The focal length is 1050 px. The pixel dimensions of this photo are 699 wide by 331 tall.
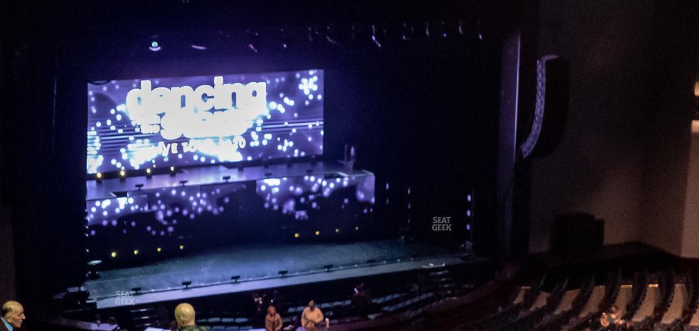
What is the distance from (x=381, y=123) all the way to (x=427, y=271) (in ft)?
11.6

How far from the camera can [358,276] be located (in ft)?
66.5

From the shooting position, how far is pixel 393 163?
2262 cm

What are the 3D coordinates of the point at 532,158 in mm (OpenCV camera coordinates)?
(3607, -133, 21174)

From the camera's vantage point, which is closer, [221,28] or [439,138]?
[221,28]

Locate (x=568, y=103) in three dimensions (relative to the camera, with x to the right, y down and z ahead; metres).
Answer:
(4.40, -1.22, 21.69)

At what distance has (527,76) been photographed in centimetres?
2130

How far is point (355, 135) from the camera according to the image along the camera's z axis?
74.8 feet

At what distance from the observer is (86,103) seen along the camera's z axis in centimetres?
1899

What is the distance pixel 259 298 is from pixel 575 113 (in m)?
8.38

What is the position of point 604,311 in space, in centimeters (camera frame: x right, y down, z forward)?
(452, 261, 1886)

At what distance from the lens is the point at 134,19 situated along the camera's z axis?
60.0 ft

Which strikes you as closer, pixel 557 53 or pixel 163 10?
pixel 163 10

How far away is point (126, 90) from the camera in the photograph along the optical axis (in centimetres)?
1993

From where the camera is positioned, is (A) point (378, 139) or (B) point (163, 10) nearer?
(B) point (163, 10)

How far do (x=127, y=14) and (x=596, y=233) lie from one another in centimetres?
1101

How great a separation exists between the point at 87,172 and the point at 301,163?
4.87m

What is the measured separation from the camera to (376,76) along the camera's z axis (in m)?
22.5

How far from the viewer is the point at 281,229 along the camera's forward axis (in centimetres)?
2218

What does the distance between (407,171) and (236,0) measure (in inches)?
228

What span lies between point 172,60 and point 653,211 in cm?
1092
